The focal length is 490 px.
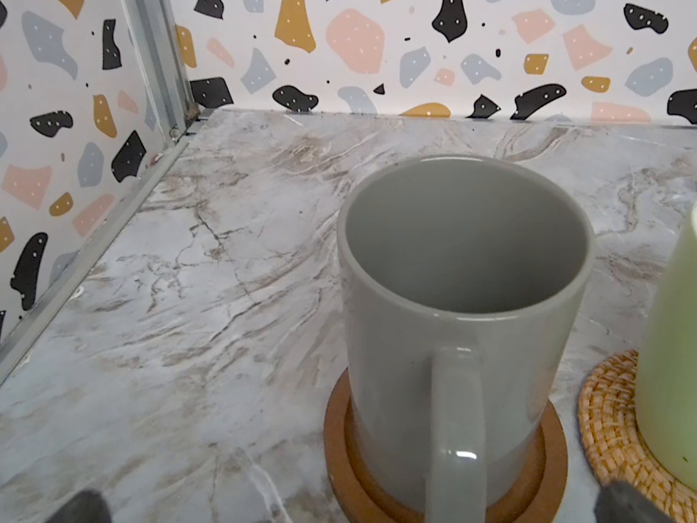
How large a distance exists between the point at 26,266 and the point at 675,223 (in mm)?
477

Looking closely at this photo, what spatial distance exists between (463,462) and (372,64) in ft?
1.43

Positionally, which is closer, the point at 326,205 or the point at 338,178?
the point at 326,205

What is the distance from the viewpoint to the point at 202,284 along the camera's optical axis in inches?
12.78

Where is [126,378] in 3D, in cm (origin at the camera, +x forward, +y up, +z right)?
(27.6, -6.0, -12.1)

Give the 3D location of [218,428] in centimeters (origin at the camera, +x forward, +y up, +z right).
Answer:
(25.1, -7.7, -6.5)

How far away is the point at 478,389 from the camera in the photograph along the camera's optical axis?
13.1cm

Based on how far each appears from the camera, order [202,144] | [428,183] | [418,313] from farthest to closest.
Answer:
[202,144] → [428,183] → [418,313]

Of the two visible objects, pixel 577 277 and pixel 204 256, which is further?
pixel 204 256

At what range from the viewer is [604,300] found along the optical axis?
0.30 meters

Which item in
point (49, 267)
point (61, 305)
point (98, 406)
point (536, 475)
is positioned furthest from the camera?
point (49, 267)

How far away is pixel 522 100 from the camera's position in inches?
19.43

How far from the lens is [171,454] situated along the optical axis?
24.3cm

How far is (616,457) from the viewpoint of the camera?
8.95 inches

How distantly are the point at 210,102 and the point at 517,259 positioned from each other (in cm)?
44.8

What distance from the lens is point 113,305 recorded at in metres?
0.32

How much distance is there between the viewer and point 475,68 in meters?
0.48

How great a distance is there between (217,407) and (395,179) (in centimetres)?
14.9

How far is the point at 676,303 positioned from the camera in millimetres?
183

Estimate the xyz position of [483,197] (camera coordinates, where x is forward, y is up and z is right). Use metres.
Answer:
(0.193, 0.023, 0.053)

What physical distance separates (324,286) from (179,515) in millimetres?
144

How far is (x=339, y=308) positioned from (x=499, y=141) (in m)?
0.23

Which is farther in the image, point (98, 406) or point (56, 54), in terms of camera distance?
point (56, 54)
